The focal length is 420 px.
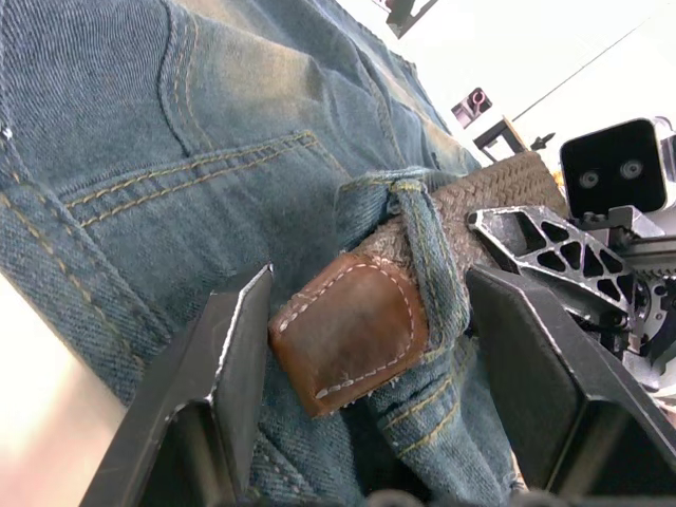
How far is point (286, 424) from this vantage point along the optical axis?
0.339ft

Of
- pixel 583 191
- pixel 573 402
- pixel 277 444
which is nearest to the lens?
pixel 573 402

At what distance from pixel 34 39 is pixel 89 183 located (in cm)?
4.2

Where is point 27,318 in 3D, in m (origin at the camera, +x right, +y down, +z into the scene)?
(-0.059, 0.013, 0.081)

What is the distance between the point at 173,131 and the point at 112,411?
0.279 ft

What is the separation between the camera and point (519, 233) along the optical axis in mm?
128

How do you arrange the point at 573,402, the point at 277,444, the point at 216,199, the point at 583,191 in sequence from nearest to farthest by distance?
the point at 573,402 < the point at 277,444 < the point at 216,199 < the point at 583,191

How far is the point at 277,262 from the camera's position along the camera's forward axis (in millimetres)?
138

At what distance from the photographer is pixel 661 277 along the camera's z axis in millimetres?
149

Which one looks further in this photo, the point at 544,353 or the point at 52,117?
the point at 52,117

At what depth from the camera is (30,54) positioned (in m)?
0.11

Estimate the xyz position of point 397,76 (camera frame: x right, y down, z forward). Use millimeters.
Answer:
(67, -180, 439)

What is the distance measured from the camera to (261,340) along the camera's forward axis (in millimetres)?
84

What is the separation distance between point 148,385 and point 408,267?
0.07 m

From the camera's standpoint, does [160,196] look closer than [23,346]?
No

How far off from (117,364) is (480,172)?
4.71 inches

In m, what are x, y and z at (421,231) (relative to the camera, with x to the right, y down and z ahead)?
(0.023, -0.005, 0.109)

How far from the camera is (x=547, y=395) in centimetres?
6.6

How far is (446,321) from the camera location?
10.4 centimetres

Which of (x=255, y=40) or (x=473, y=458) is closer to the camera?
(x=473, y=458)

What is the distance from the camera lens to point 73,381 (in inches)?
3.20

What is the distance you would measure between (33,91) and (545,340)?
125 mm

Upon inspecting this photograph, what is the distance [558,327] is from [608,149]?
15.0 cm
